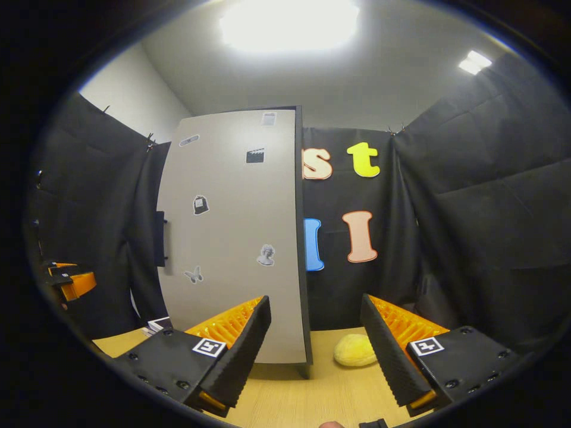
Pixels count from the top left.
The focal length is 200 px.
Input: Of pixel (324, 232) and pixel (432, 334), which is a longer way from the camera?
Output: pixel (324, 232)
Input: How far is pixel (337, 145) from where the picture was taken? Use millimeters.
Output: 824
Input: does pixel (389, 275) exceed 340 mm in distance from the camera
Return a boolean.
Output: True
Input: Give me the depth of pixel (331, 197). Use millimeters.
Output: 794
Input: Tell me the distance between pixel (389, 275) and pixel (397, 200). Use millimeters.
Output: 402
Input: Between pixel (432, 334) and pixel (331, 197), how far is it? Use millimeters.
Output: 761
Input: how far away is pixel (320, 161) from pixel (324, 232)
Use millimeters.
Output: 354
